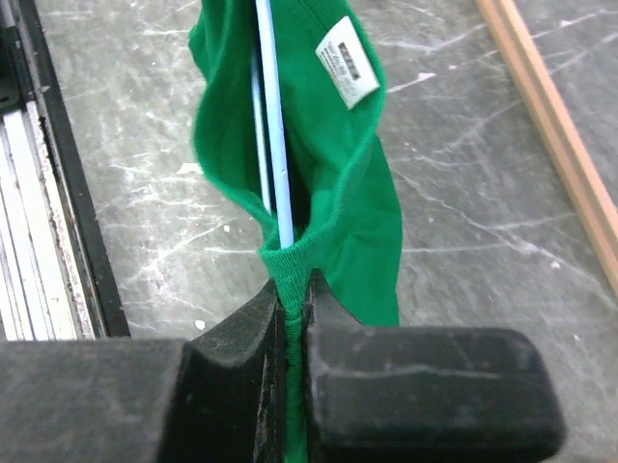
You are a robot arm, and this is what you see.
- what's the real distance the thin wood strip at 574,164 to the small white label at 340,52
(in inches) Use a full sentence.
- Taking depth into account, the thin wood strip at 574,164 and the small white label at 340,52 are 14.0 in apart.
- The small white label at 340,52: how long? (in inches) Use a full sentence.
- Tip to tip, the small white label at 340,52 measures about 1.2 in.
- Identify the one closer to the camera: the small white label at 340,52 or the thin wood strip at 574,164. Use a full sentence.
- In the depth comparison of the small white label at 340,52 and the thin wood strip at 574,164, the closer one is the small white label.
